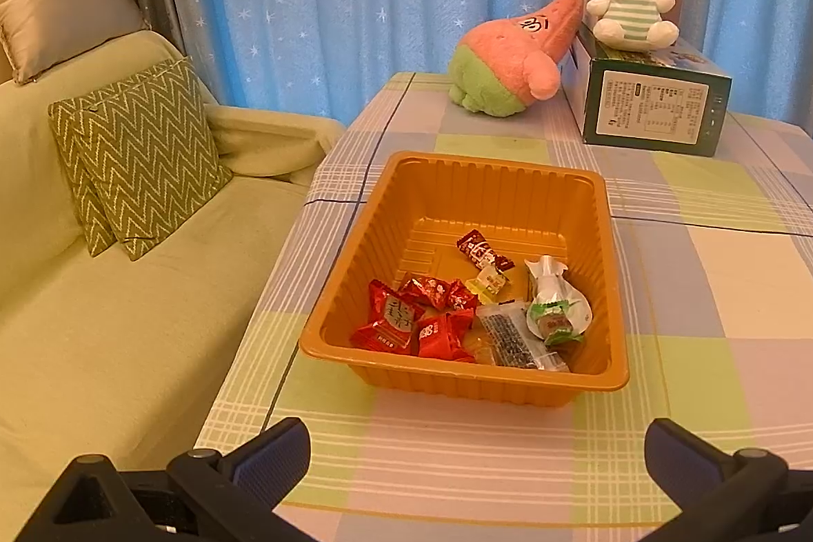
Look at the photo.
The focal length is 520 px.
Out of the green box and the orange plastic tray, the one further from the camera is the green box.
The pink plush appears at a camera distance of 67.0 centimetres.
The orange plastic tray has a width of 21.4 centimetres.
